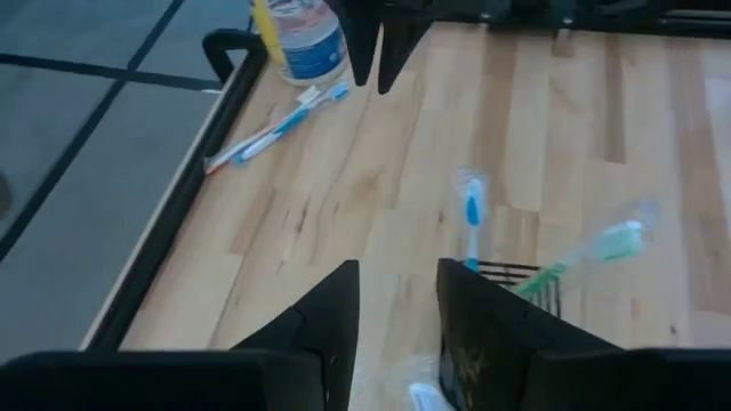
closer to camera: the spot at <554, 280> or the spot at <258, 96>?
The spot at <554, 280>.
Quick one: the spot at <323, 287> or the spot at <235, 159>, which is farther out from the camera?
The spot at <235, 159>.
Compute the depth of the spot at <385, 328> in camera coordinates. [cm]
~36.4 cm.
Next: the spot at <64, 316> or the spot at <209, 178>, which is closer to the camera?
The spot at <209, 178>.
